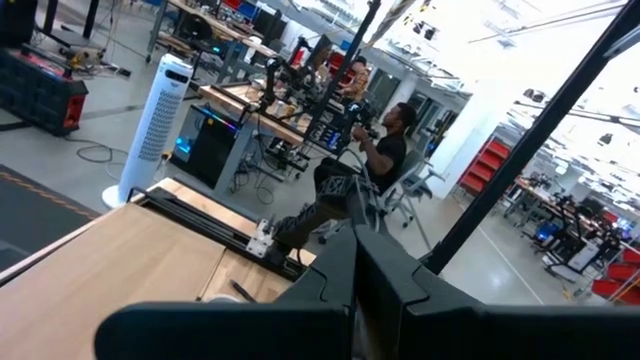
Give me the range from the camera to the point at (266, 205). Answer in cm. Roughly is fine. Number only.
267
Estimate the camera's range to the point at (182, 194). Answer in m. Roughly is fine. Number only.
0.95
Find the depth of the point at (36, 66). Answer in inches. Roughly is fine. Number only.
81
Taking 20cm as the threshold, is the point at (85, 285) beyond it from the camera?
Yes.
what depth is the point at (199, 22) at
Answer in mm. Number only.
3894
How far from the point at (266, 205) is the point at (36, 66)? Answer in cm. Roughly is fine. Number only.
177
